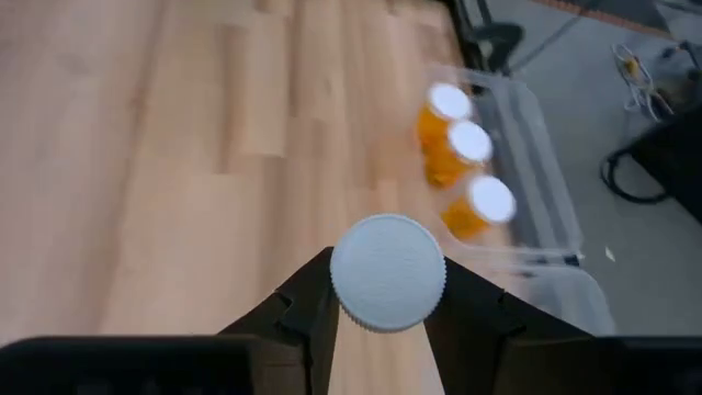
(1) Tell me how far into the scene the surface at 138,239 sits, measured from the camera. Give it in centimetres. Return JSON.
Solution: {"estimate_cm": 29}
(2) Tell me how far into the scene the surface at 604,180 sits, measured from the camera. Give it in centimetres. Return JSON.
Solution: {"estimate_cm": 171}
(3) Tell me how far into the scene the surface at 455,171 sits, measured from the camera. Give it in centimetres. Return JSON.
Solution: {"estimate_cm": 36}
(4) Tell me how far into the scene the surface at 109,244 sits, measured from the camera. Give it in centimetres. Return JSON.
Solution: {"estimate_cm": 29}
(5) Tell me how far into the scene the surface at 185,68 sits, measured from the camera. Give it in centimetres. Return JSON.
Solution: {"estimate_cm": 38}
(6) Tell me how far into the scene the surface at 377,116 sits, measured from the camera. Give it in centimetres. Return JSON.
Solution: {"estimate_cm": 42}
